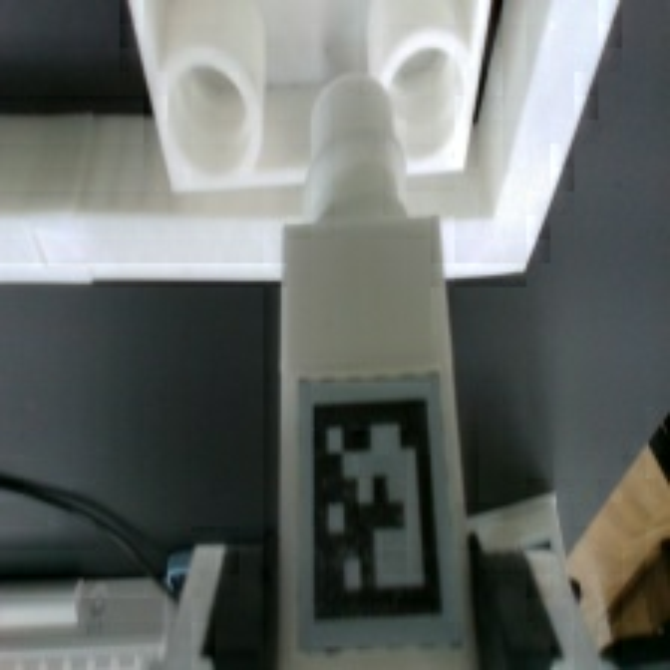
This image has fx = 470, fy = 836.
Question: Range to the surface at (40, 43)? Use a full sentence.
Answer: The distance from the camera to the surface at (40, 43) is 0.168 m.

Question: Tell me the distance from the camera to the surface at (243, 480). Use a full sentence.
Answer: The distance between the lens and the surface at (243, 480) is 0.331 m.

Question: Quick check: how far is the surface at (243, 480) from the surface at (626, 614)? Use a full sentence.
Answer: Measured in 3D, the distance from the surface at (243, 480) to the surface at (626, 614) is 2.604 m.

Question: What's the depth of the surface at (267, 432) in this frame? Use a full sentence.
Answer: The surface at (267, 432) lies at roughly 0.300 m from the camera.

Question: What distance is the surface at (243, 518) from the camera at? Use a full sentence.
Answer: In camera coordinates, the surface at (243, 518) has a depth of 0.361 m.

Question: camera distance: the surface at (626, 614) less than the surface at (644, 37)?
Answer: Nope.

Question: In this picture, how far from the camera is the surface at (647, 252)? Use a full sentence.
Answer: From where the picture was taken, the surface at (647, 252) is about 0.236 m away.

